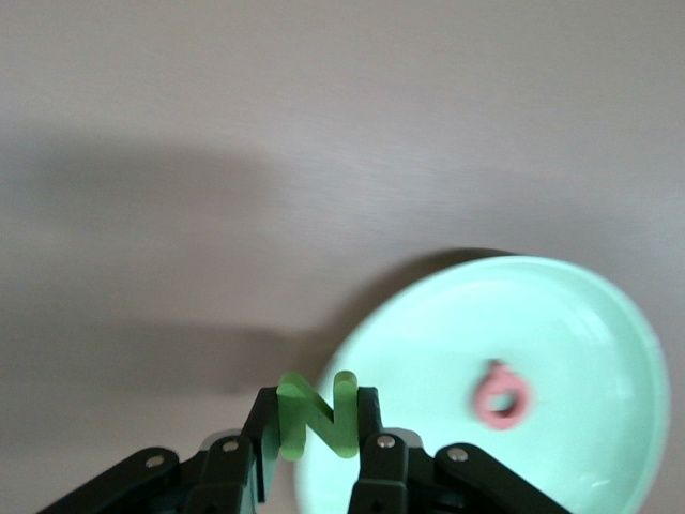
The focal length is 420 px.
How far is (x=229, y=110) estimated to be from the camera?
0.593 ft

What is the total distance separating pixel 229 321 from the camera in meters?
0.194

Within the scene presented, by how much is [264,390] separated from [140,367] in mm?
73

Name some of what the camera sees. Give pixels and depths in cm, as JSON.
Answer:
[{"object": "pink foam letter", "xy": [502, 396], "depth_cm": 22.6}, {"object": "green plate", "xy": [599, 320], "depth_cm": 22.0}]

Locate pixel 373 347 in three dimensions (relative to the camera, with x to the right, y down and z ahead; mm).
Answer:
(13, 43, 200)

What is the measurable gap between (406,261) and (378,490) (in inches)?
5.10

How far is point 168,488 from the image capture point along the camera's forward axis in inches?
4.12

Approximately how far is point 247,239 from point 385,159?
0.246ft

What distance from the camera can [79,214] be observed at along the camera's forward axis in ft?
0.573

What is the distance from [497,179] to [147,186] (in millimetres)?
166

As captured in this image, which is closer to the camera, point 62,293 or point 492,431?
point 62,293

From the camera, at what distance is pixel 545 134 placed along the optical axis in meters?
0.212

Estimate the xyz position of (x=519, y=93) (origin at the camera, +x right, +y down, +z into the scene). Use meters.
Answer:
(0.087, -0.083, 0.206)

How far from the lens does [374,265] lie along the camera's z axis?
0.204m

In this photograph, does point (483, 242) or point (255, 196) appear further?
point (483, 242)

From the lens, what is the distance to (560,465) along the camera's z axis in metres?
0.239

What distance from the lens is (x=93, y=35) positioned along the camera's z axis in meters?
0.166

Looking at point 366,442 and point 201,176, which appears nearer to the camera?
point 366,442
